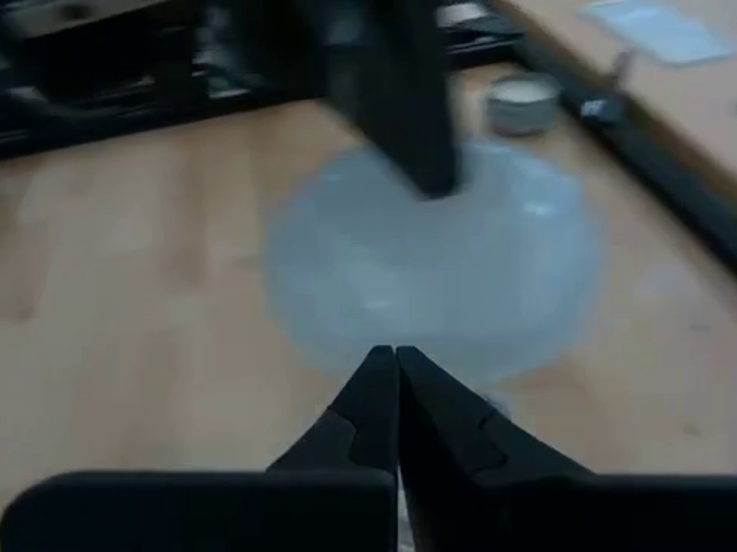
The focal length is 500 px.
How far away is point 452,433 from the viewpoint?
68 millimetres

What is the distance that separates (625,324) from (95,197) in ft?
1.433

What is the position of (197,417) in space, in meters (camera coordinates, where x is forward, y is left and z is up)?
(0.285, 0.100, -0.083)

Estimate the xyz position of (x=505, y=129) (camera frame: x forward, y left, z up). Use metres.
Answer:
(0.451, -0.121, 0.130)

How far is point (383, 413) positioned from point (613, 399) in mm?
248

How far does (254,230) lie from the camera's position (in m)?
0.393

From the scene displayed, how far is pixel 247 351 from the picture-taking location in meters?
0.315

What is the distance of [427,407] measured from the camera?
0.251 ft

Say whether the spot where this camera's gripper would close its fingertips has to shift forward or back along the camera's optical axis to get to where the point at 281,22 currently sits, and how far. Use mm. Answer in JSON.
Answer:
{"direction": "forward", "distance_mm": 25}

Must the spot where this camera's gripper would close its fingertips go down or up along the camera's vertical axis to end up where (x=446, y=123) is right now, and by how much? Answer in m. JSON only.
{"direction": "up", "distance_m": 0.057}

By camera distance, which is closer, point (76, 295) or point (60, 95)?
point (60, 95)

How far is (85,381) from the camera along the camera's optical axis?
0.308 metres

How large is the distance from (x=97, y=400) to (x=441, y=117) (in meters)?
0.277

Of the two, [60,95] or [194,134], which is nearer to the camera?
[60,95]

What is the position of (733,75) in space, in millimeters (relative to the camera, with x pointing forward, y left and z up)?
(499, -352, 194)

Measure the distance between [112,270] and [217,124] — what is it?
20.7 cm

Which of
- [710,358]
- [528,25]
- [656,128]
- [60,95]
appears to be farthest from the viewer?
[528,25]

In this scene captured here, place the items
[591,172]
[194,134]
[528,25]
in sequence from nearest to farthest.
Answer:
[591,172] < [194,134] < [528,25]

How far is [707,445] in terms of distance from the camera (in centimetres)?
25.8

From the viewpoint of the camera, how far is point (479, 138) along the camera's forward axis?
45.5 cm

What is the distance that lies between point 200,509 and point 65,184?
1.693ft

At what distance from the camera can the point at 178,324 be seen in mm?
334

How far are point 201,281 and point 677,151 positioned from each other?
411 mm

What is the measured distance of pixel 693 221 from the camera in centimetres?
35.4

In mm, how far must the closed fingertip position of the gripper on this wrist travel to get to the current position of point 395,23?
83

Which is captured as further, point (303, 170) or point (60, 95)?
point (303, 170)

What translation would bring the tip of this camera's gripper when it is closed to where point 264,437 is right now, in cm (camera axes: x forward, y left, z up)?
(16.6, 6.3, -7.1)
